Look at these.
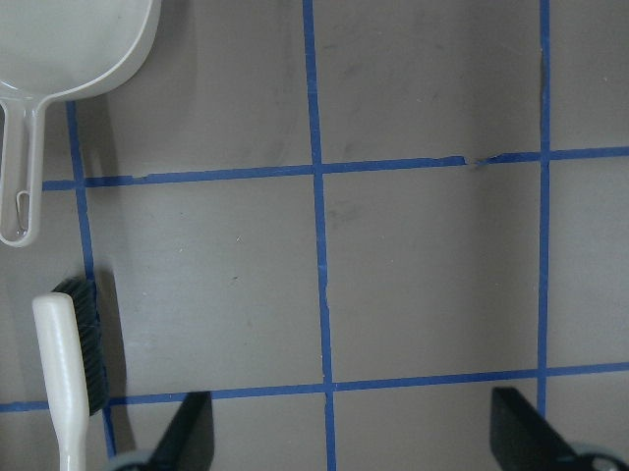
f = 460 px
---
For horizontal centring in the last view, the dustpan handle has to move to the right.
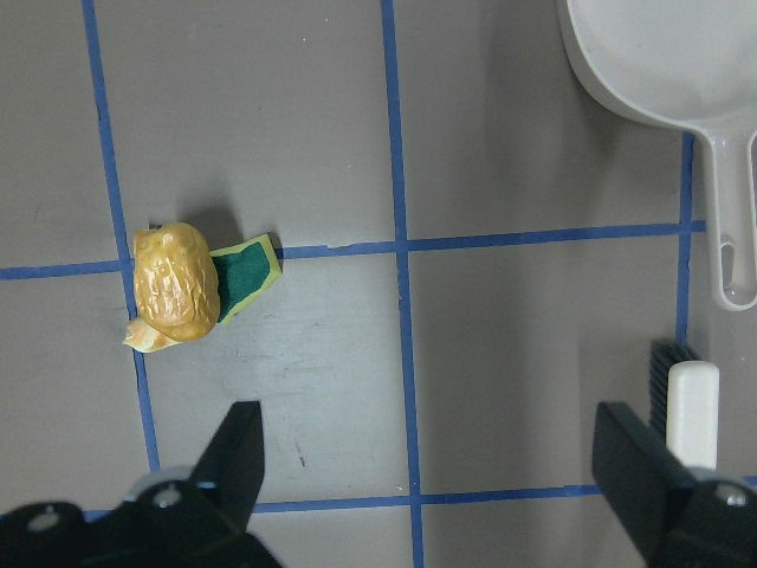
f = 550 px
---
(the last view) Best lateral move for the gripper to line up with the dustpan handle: right.
